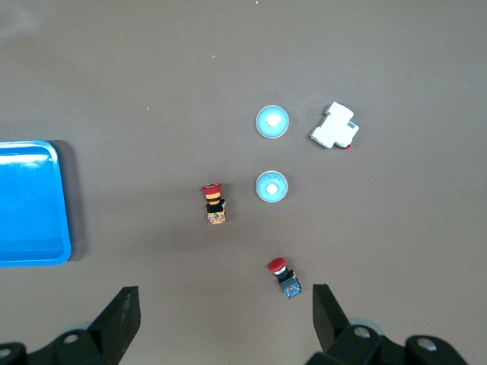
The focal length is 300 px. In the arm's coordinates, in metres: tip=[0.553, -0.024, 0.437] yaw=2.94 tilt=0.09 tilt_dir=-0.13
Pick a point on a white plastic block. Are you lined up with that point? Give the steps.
White plastic block: at (337, 131)
Going straight down, the gripper lands at: (256, 187)
Gap right in the picture ≈ 0.152 m
Gap up in the picture ≈ 0.108 m
Picture right, in the arm's axes = (cos(yaw), sin(yaw)) = (cos(2.94), sin(2.94)) = (-0.980, 0.200)
Picture up, in the arm's axes = (-sin(yaw), cos(yaw)) = (-0.200, -0.980)
Move = gap right × picture right + gap up × picture up = 0.152 × (-0.980, 0.200) + 0.108 × (-0.200, -0.980) = (-0.171, -0.075) m
Goal = tip + move = (0.553, -0.024) + (-0.171, -0.075) = (0.382, -0.099) m
Distance to move = √((-0.171)² + (-0.075)²) = 0.187 m
Lined up (within 0.02 m)? 0.187 ≥ 0.02, so no
